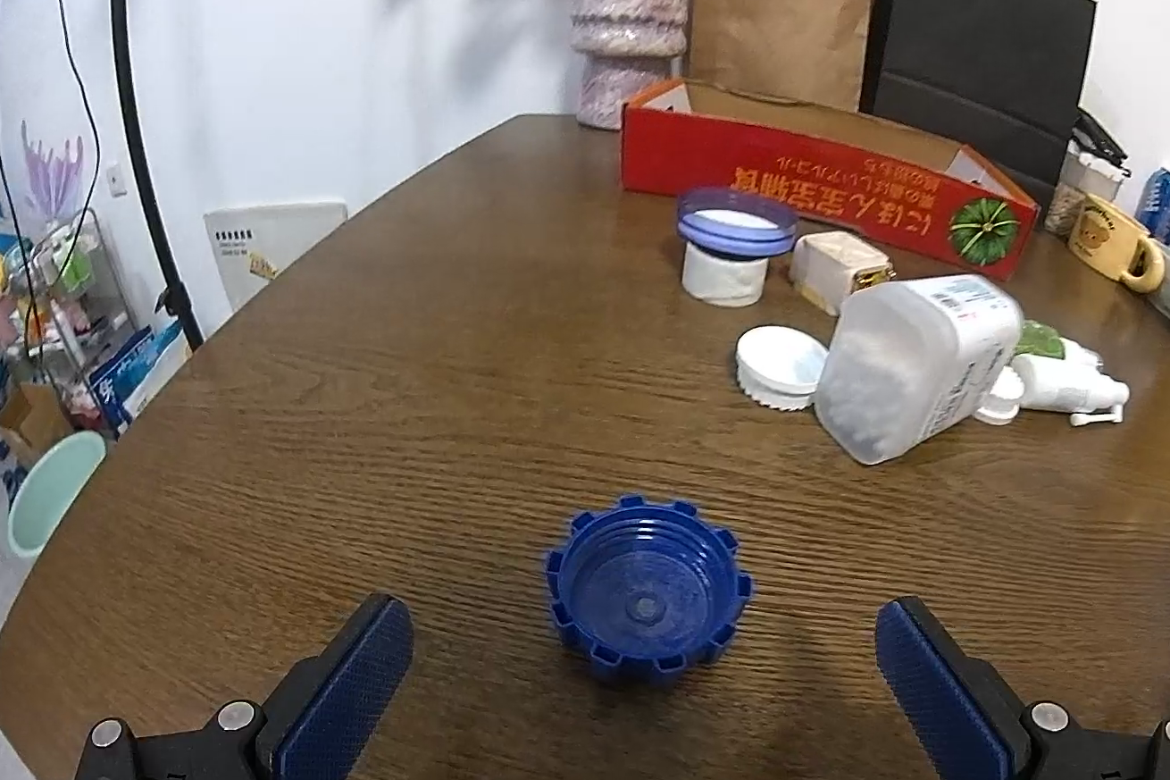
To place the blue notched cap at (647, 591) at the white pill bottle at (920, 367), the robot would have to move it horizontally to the right in the image.
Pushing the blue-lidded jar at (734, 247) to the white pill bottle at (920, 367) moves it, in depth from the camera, closer
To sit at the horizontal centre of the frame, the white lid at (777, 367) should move left.
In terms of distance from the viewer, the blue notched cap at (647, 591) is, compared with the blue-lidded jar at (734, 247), closer.
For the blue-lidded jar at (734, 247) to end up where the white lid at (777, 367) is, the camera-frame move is 0.009 m right, 0.066 m down and 0.043 m back.
